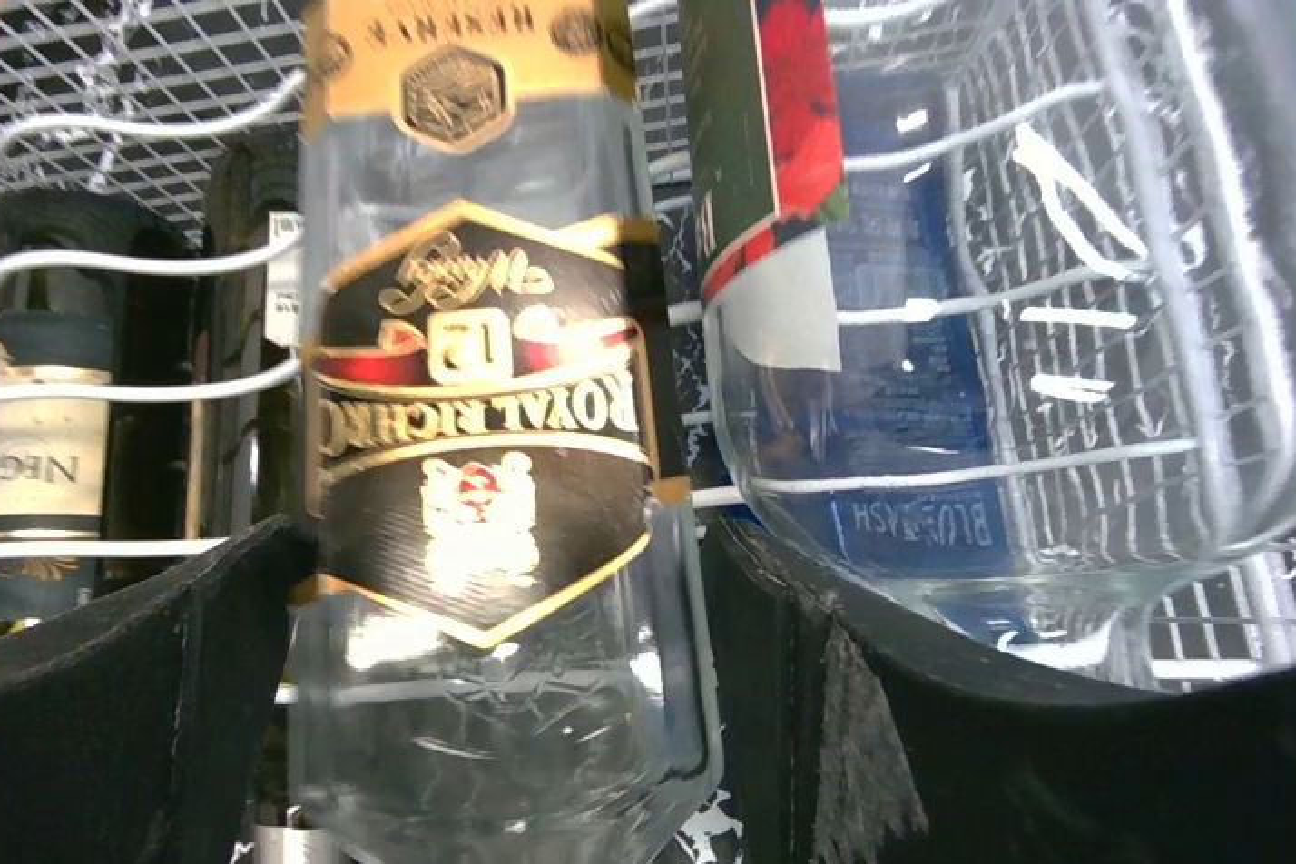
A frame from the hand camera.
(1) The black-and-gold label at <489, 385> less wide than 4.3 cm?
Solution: no
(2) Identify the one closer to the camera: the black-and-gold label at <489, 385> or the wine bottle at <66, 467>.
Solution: black-and-gold label
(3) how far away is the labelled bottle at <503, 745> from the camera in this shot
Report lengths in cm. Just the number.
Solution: 11.7
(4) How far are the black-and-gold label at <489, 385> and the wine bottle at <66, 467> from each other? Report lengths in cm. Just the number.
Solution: 19.3
